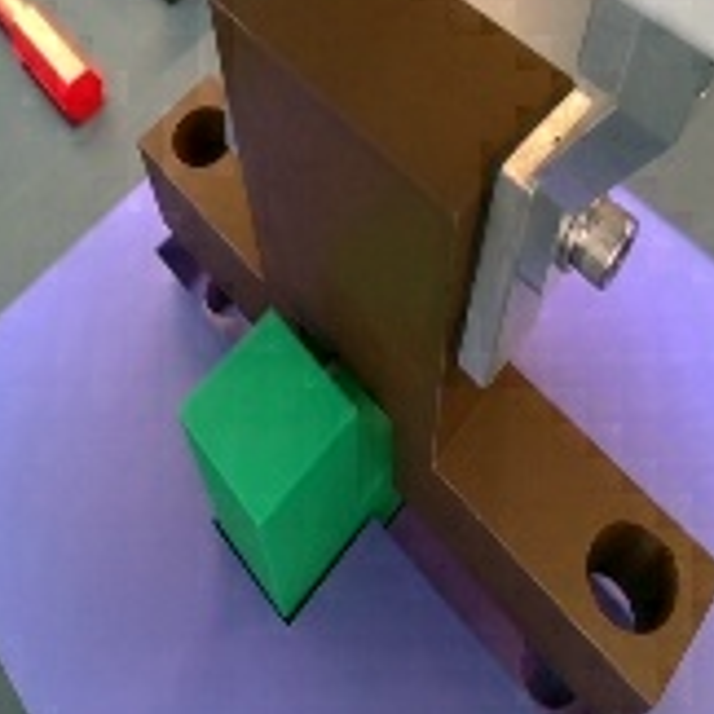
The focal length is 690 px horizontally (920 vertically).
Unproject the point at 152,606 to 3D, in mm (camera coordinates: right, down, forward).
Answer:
(-59, 54, 196)

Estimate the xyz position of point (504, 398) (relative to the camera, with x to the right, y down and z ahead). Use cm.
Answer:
(3.9, 0.8, 18.4)

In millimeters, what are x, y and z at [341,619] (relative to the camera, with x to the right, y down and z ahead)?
(-4, 55, 194)

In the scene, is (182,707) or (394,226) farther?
(182,707)

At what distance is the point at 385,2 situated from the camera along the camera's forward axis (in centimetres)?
13.3

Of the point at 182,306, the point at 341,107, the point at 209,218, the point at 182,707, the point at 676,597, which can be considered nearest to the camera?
the point at 341,107

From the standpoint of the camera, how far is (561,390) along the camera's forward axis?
8.74 inches

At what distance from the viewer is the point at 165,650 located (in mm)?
191

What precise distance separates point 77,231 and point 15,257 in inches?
1.16

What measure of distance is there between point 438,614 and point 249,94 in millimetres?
117

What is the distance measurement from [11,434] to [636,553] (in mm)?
188

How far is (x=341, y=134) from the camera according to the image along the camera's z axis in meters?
0.125

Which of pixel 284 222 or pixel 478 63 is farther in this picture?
pixel 284 222

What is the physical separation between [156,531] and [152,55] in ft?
0.762

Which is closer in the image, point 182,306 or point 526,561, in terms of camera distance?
point 526,561

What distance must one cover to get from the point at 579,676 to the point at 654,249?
12.1 cm

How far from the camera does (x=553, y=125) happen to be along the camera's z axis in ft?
0.375

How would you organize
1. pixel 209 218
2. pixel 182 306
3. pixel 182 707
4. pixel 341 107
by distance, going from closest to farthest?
pixel 341 107 → pixel 182 707 → pixel 209 218 → pixel 182 306

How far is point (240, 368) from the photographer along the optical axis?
16.4 cm

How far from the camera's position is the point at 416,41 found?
129 millimetres

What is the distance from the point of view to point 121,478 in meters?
0.211

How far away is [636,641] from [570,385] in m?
0.076

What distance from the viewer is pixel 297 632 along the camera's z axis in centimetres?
19.3
